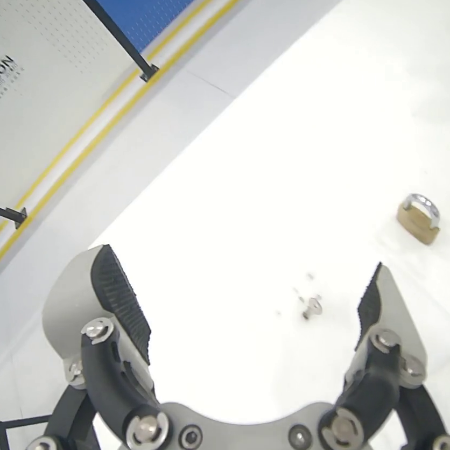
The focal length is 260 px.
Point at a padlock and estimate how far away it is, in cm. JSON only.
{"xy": [417, 218], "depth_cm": 25.1}
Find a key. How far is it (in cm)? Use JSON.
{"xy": [311, 309], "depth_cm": 29.4}
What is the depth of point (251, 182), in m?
0.384
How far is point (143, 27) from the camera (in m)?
1.598
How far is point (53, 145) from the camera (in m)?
1.765
